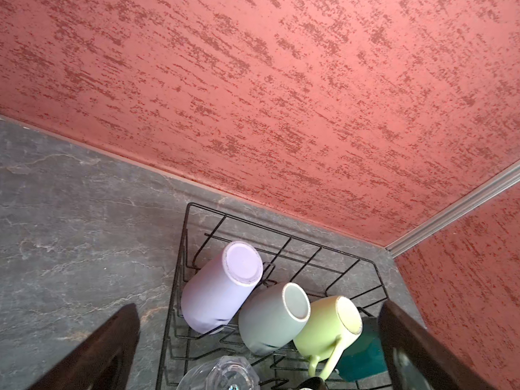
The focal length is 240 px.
If the image is given a quarter turn clockwise, would the dark teal mug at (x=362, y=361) end up above or below the lilac tumbler?
Below.

Of the two ends of the x-interval covering the dark teal mug and the lilac tumbler, which, right or left, is set by the lilac tumbler?
Left.

Which side of the photo, bottom or top, should a crop start from so that the dark teal mug disappears before the lilac tumbler?
Bottom.

